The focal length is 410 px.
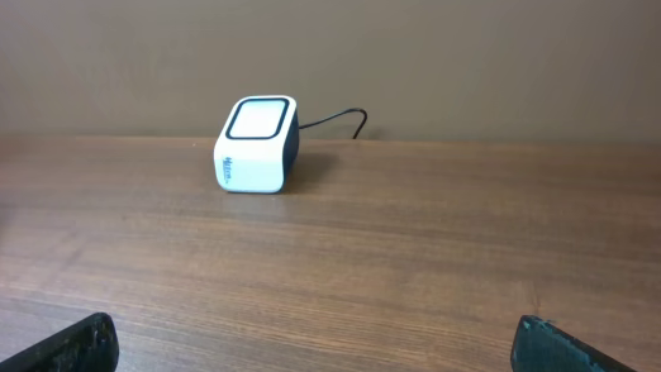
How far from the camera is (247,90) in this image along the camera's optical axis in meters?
0.655

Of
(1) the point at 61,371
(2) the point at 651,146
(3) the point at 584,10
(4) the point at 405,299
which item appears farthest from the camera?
(2) the point at 651,146

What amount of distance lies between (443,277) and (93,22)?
0.672 metres

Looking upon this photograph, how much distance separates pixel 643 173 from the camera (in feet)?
1.590

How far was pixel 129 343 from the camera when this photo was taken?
1.042 ft

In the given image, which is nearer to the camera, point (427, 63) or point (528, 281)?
point (528, 281)

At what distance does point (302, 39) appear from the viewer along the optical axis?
0.595 meters

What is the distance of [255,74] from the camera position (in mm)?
638

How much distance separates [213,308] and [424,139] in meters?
0.411

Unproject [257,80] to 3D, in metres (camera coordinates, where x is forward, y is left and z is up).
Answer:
(0.642, 0.115, 0.167)

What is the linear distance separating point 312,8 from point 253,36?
10.0 cm

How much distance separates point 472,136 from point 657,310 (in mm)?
341

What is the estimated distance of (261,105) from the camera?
549 mm

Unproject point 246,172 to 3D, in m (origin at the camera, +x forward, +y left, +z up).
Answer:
(0.505, 0.105, 0.017)

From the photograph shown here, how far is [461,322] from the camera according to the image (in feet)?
1.036

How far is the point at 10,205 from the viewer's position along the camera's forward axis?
0.539m

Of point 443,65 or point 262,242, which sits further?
point 443,65

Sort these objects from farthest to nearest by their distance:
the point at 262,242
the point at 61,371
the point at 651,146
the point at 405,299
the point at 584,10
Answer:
1. the point at 651,146
2. the point at 584,10
3. the point at 262,242
4. the point at 405,299
5. the point at 61,371

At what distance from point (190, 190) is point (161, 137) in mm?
238

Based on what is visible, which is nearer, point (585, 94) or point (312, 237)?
point (312, 237)

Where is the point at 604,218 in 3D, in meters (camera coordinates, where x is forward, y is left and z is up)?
(0.417, -0.273, -0.032)

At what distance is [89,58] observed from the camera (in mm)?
693

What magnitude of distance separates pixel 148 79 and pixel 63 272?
0.394 meters
